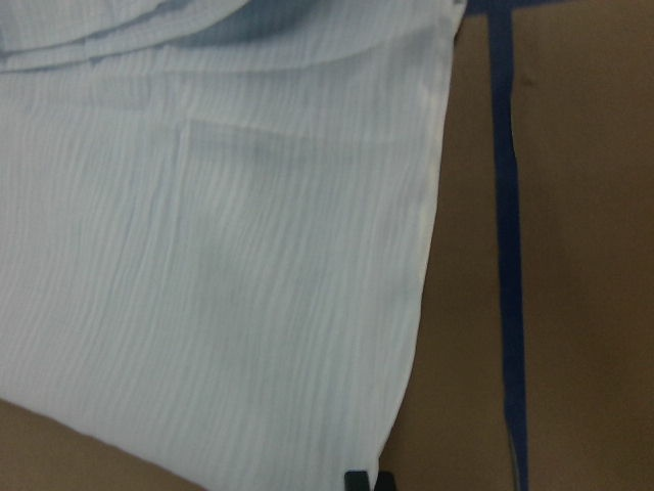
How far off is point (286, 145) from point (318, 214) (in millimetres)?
37

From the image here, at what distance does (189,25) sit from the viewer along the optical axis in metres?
0.236

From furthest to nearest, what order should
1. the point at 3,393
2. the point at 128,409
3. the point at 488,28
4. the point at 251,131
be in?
the point at 3,393, the point at 128,409, the point at 251,131, the point at 488,28

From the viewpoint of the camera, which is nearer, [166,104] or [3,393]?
[166,104]

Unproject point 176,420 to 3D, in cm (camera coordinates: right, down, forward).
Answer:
(-8.0, 9.3, 24.8)

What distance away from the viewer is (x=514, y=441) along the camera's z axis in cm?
21.7

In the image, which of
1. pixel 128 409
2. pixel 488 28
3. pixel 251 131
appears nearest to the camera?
pixel 488 28

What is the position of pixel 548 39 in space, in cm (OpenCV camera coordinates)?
(9.5, -8.8, 20.3)

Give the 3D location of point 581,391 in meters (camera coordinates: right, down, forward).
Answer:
(0.113, 0.065, 0.209)

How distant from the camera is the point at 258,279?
237 mm

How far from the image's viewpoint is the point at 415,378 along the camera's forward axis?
22.5 cm

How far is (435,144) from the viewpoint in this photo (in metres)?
0.213

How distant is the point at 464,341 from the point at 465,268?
0.034 m

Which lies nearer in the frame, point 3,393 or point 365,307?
point 365,307

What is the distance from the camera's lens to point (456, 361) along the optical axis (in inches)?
8.69

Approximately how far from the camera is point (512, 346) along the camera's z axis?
8.44 inches

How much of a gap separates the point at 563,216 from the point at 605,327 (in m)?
0.052

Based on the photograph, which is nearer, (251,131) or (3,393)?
(251,131)

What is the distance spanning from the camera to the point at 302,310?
0.229 m

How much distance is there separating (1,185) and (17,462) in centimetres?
16.5

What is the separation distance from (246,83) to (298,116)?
32 mm

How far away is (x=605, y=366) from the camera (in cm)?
20.6

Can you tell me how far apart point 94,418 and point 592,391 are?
25.5cm
